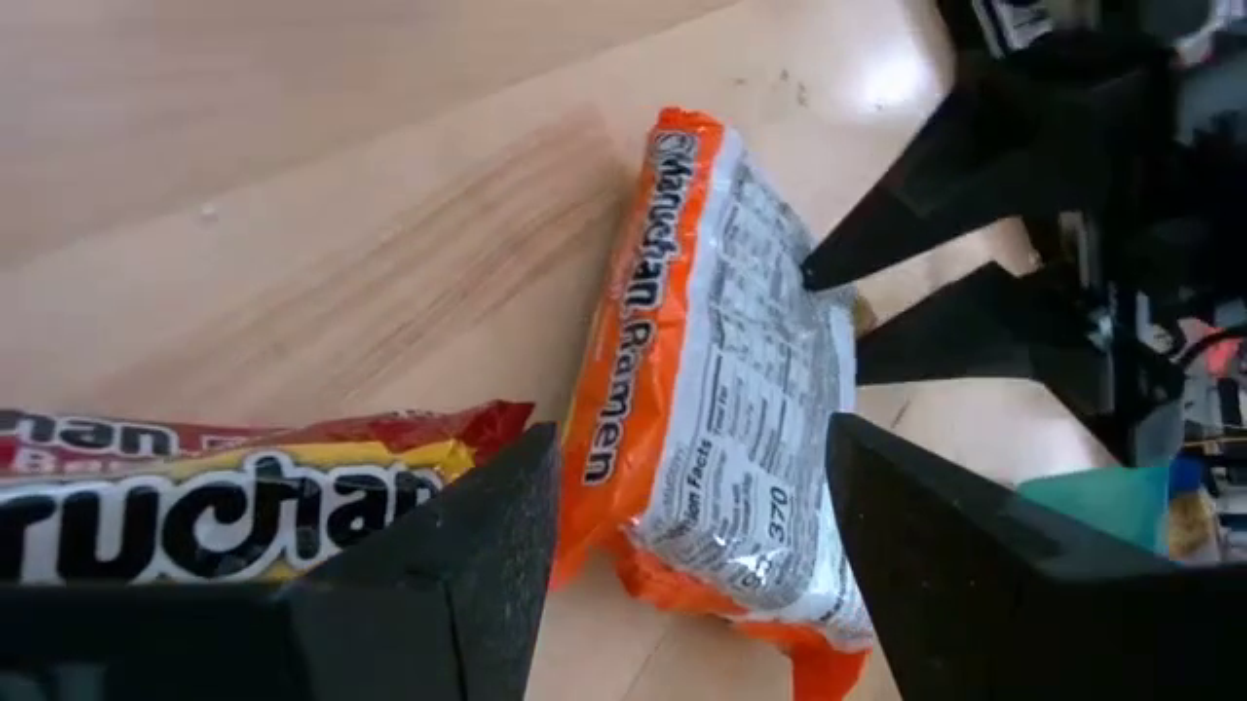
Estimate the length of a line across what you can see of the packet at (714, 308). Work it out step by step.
Actual size: about 12.7 cm
Endpoints: (714, 119), (714, 612)
Size in pixels = 612 - 119 = 493 px
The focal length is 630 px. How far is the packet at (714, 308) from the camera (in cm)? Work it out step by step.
Distance from the camera = focal length * actual size / size in pixels = 630 * 12.7 / 493 = 16.2 cm
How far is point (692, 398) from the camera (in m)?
0.142
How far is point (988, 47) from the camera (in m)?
0.425
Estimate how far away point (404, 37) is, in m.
0.145
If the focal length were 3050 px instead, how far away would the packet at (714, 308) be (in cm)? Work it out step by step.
Distance from the camera = focal length * actual size / size in pixels = 3050 * 12.7 / 493 = 78.6 cm
